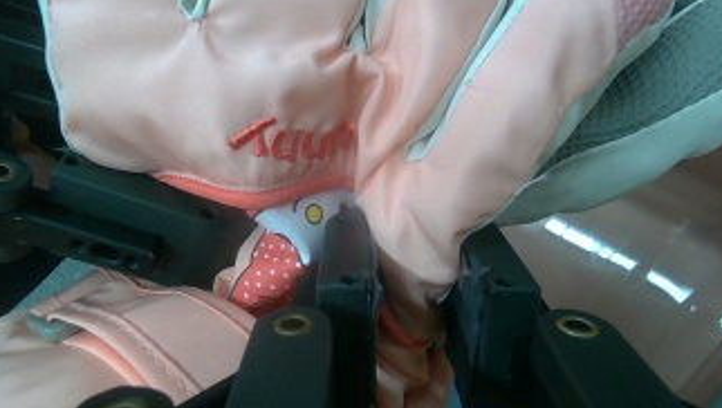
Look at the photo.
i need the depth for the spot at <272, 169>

0.086 m

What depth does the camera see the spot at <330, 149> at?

0.089 m

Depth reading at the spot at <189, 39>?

0.079 m

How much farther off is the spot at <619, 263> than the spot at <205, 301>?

0.118 m

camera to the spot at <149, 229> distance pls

0.087 m

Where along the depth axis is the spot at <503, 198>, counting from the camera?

0.080 m

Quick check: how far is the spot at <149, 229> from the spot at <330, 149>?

0.036 m

